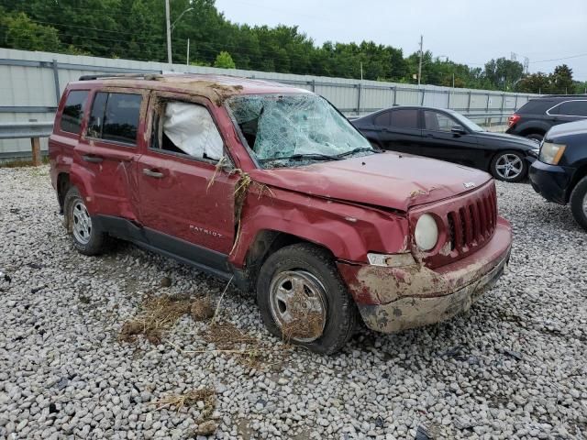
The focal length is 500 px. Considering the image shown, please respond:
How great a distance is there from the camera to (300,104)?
443 cm

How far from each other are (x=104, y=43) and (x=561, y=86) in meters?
55.8

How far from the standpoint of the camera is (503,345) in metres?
3.76

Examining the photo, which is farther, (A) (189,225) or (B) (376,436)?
(A) (189,225)

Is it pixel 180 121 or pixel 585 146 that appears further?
pixel 585 146

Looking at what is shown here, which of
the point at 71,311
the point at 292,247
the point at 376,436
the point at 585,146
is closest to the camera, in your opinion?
the point at 376,436

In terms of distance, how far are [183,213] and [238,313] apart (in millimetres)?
953

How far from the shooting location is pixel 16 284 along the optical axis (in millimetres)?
4641

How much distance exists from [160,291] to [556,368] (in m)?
3.29

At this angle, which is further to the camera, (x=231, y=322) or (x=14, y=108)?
(x=14, y=108)

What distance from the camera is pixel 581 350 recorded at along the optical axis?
12.2 feet

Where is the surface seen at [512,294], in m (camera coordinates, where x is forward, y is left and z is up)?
(4.59, -2.03, -0.69)

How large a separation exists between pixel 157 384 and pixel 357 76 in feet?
261

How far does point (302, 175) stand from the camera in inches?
135

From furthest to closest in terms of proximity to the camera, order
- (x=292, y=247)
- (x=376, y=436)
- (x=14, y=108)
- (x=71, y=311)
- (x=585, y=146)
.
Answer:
(x=14, y=108)
(x=585, y=146)
(x=71, y=311)
(x=292, y=247)
(x=376, y=436)

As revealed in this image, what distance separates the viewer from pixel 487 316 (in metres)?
4.18

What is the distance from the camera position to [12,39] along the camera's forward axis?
47406 mm

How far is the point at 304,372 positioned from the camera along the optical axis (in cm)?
337

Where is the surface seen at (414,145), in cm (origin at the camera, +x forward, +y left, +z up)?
(1044, -254, 157)

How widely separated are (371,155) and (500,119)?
93.1 feet

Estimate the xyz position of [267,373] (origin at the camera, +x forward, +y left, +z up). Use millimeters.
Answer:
(3338, 176, -1034)

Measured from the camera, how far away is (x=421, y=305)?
3.07 m

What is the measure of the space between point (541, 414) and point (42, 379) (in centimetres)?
315
